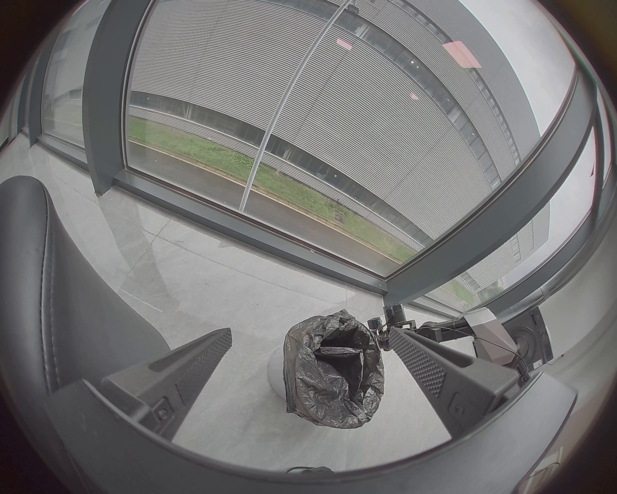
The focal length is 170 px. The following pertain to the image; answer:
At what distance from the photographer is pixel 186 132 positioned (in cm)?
40.3

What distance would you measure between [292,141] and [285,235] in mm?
363

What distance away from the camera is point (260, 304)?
0.525 meters

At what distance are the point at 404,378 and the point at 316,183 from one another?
0.943 metres

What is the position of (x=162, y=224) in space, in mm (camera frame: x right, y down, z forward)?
(-532, -90, 483)

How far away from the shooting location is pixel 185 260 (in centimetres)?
47.1

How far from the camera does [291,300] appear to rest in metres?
0.590

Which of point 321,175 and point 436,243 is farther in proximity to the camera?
point 436,243

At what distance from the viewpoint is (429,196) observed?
528 millimetres

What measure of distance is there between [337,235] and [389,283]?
0.432m

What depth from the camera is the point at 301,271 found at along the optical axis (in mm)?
691

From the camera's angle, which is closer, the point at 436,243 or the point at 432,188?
the point at 432,188

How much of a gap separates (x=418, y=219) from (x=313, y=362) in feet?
2.119

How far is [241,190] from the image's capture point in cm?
56.9

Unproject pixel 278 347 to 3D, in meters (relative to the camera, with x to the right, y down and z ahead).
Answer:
(-0.094, 0.304, 0.469)

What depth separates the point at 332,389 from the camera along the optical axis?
0.250 m

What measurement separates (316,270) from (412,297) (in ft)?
1.631

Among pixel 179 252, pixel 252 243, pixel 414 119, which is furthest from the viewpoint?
pixel 252 243

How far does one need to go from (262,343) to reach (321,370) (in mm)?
258

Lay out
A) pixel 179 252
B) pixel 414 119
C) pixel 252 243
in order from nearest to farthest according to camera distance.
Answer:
pixel 414 119
pixel 179 252
pixel 252 243

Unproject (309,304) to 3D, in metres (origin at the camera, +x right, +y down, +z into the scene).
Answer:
(0.002, 0.211, 0.617)

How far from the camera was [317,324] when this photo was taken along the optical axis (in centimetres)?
31.7

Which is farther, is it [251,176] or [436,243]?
[436,243]
